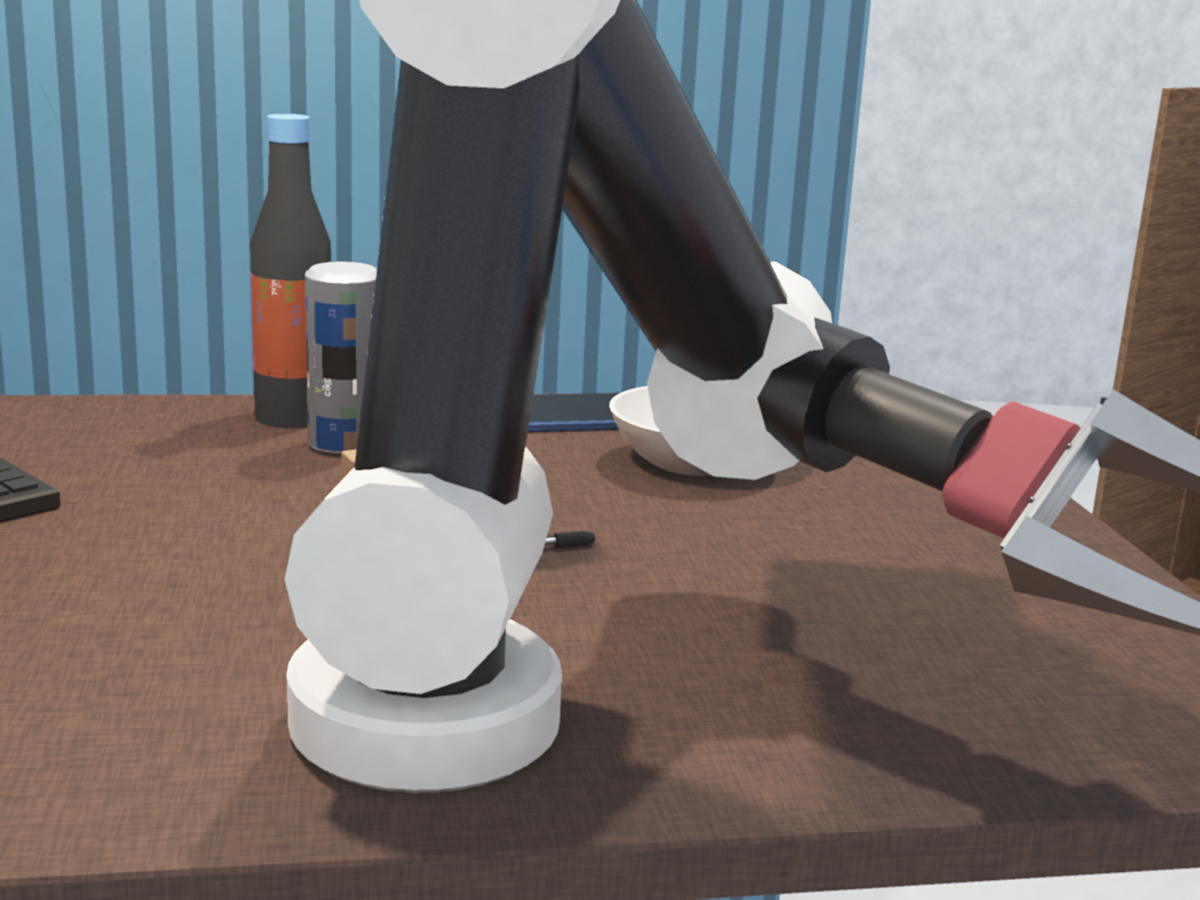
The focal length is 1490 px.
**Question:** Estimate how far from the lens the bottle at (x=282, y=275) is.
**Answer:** 1.101 m

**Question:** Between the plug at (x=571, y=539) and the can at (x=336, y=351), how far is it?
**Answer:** 0.241 m

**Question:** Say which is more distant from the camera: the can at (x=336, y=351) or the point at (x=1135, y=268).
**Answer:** the point at (x=1135, y=268)

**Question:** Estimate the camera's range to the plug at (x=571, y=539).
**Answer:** 0.936 m

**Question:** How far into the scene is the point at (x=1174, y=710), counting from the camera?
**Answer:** 0.772 m

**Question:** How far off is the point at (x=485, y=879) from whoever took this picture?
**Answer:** 0.624 m

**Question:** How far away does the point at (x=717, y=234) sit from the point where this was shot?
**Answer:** 0.709 m

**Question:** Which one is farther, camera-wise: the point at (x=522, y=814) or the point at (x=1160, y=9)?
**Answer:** the point at (x=1160, y=9)

